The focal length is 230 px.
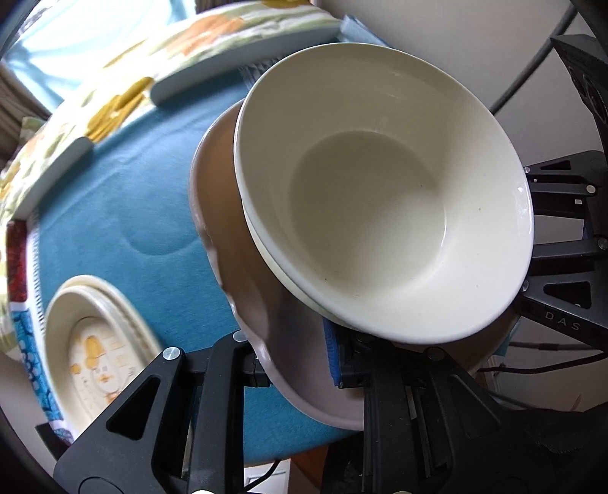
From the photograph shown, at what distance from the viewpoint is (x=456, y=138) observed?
0.282ft

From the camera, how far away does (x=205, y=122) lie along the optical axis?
20.0 cm

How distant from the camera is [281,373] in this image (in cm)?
6.4

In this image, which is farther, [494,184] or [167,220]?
[167,220]

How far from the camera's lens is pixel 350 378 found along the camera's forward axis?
0.06m

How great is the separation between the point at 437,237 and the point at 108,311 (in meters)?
0.21

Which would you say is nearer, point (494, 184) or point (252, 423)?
point (494, 184)

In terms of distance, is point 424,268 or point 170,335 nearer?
point 424,268

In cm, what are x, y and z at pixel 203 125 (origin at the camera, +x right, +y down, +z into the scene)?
(-9.8, -10.6, 19.9)

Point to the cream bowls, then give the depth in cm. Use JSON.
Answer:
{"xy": [384, 198], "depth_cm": 10.1}

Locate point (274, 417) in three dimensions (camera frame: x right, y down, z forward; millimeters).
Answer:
(-21, 133, 130)

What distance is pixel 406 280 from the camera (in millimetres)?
88

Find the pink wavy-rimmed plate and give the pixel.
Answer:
[228, 213]

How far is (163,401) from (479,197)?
139 mm

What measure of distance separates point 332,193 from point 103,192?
24.4cm

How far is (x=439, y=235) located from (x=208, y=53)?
301mm

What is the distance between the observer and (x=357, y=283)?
8.9cm

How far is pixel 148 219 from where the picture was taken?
0.17m

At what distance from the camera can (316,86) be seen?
0.09 metres
